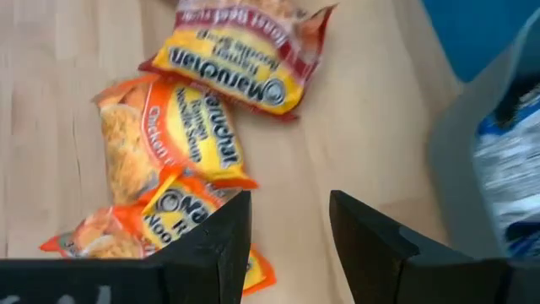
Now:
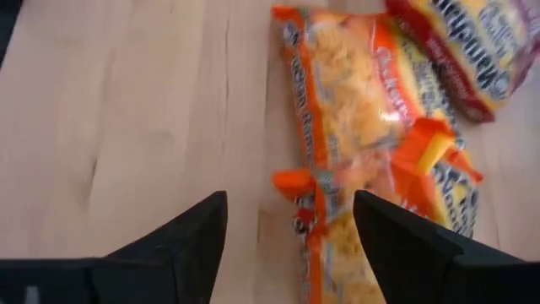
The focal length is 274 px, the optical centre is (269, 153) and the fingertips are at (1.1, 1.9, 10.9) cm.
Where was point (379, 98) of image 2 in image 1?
[143, 153]
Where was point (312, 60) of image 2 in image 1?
[106, 135]
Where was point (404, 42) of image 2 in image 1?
[181, 89]
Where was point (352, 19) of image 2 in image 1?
[132, 91]
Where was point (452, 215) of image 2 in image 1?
[164, 238]
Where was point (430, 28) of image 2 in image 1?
[184, 76]
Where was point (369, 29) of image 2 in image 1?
[146, 93]
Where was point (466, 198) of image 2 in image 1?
[183, 219]
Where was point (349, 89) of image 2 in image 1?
[121, 153]
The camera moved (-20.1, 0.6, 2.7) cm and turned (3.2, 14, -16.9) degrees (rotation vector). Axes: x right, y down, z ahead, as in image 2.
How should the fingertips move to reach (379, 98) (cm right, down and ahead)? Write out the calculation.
Match in image 1: (143, 153)
Lens distortion: small
Corrected for the turn = (143, 153) rotated by (-3.2, -14, 16.9) degrees = (55, 116)
Shift in x = 55 - 379 = -324 px
Pixels from centre = 55 - 269 = -214 px
Depth = (focal length * move right - pixels from centre * move ahead) / shift = (274 * (-20.1) - (-214) * 2.7) / (-324) = (-5507.4 - (-577.8)) / (-324) = -4929.6 / (-324) = 15.2 cm
Right of the camera = (x - centre x) * depth / focal length = (379 - 269) * 15.2 / 274 = 6.1 cm
Down from the camera = (y - centre y) * depth / focal length = (98 - 153) * 15.2 / 274 = -3.1 cm
From the fingertips = (right, down, depth) - fingertips = (6.1, -3.1, 15.2) - (1.1, 1.9, 10.9) = (5.0, -5.0, 4.3) cm
Would the fingertips close on that exact spot? no
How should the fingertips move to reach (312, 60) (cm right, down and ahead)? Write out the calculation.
Match in image 1: (106, 135)
Lens distortion: small
Corrected for the turn = (106, 135) rotated by (-3.2, -14, 16.9) degrees = (14, 81)
Shift in x = 14 - 312 = -298 px
Pixels from centre = 14 - 269 = -255 px
Depth = (focal length * move right - pixels from centre * move ahead) / shift = (274 * (-20.1) - (-255) * 2.7) / (-298) = (-5507.4 - (-688.5)) / (-298) = -4818.9 / (-298) = 16.2 cm
Right of the camera = (x - centre x) * depth / focal length = (312 - 269) * 16.2 / 274 = 2.5 cm
Down from the camera = (y - centre y) * depth / focal length = (60 - 153) * 16.2 / 274 = -5.5 cm
From the fingertips = (right, down, depth) - fingertips = (2.5, -5.5, 16.2) - (1.1, 1.9, 10.9) = (1.4, -7.4, 5.3) cm
Would the fingertips close on that exact spot? no
